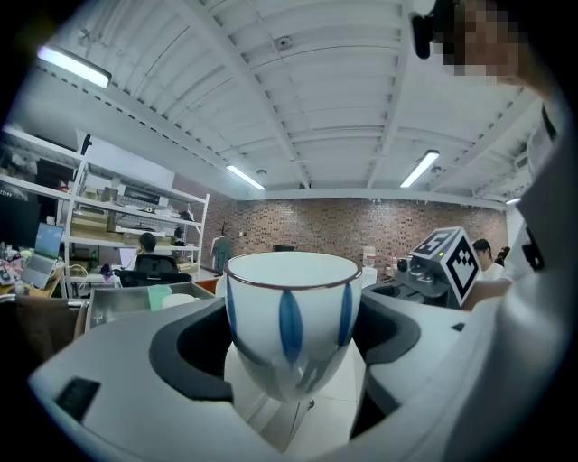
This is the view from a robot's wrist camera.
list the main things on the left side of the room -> shelving, laptop, office chair, people
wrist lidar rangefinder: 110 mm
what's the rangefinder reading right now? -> 110 mm
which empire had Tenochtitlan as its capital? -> the Aztec Empire
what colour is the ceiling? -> The ceiling is white.
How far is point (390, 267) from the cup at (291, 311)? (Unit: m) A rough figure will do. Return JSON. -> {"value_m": 3.4}
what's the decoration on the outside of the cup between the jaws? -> blue vertical leaf-shaped strokes
